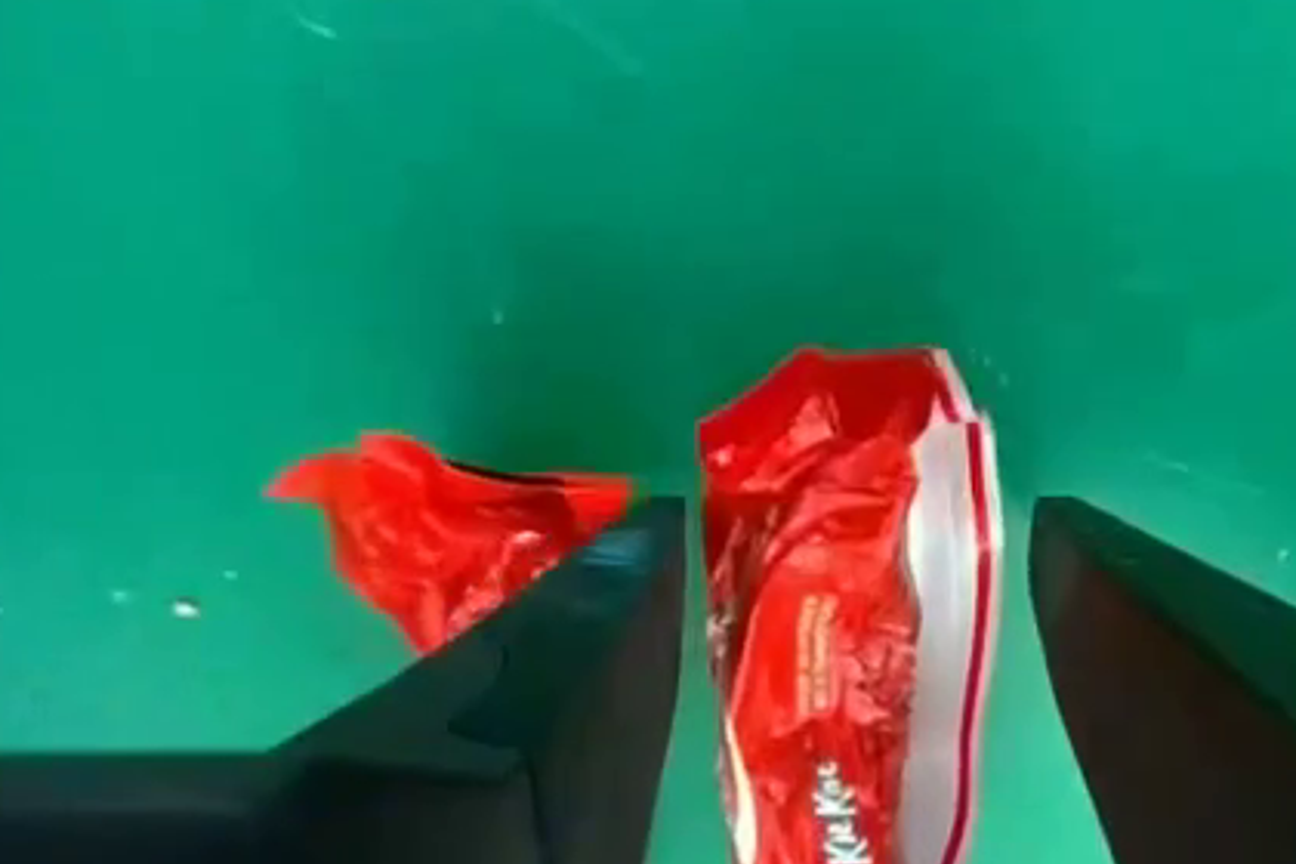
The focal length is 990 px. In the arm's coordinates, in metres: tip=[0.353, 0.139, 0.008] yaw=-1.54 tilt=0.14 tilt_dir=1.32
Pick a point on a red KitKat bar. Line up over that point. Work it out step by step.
Red KitKat bar: at (840, 615)
Going straight down, the gripper lands at: (886, 550)
Offset right in the picture ~ -0.004 m
Offset up in the picture ~ -0.001 m
Picture right, in the arm's axes = (cos(yaw), sin(yaw)) = (cos(-1.54), sin(-1.54)) = (0.031, -1.000)
Picture up, in the arm's axes = (-sin(yaw), cos(yaw)) = (1.000, 0.031)
Move = offset right * picture right + offset up * picture up = -0.004 * (0.031, -1.000) + (-0.001) * (1.000, 0.031) = (-0.001, 0.004) m
Goal = tip + move = (0.353, 0.139) + (-0.001, 0.004) = (0.352, 0.143) m
Length of the move = sqrt((-0.001)**2 + 0.004**2) = 0.004 m
Lined up already (within 0.02 m)? 0.004 < 0.02, so yes
